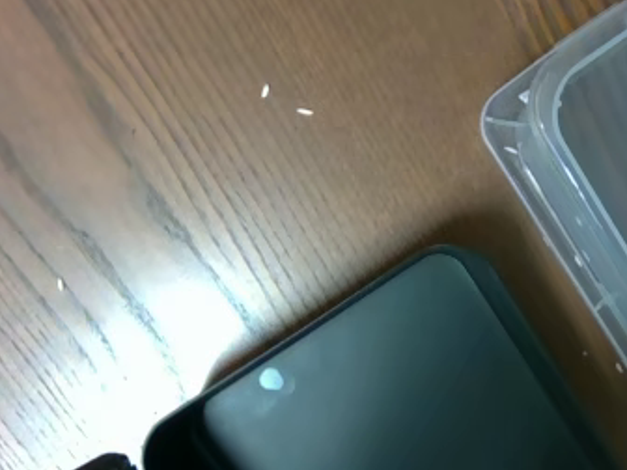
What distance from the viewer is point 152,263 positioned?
32.5 cm

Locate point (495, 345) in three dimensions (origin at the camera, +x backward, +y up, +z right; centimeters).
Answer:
(-30.6, -5.8, 9.6)

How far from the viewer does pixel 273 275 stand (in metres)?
0.318

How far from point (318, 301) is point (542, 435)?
14.1cm

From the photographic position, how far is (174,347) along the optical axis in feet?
1.078

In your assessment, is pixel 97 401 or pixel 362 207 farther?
pixel 97 401

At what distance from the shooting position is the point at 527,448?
309 millimetres

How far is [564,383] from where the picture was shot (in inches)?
11.89

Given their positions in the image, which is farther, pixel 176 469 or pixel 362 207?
pixel 176 469

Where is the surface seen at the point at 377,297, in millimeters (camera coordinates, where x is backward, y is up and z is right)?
(-312, -32, 34)

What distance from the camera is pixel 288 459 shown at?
0.326 metres

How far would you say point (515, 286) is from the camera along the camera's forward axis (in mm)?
302

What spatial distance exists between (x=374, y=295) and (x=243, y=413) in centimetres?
9.4

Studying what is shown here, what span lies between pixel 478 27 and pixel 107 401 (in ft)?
0.888

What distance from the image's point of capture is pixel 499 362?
12.07 inches

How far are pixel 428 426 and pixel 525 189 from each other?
13.5 centimetres

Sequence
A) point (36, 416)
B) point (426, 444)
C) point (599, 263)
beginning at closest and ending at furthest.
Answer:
1. point (599, 263)
2. point (426, 444)
3. point (36, 416)

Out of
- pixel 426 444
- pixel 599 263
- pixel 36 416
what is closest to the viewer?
pixel 599 263

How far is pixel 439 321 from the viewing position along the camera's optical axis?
309mm

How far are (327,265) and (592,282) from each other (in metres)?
0.138

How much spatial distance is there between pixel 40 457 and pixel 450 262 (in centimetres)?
24.2

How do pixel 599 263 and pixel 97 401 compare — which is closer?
pixel 599 263

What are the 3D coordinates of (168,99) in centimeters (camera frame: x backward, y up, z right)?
(-31.5, 6.5, -6.8)
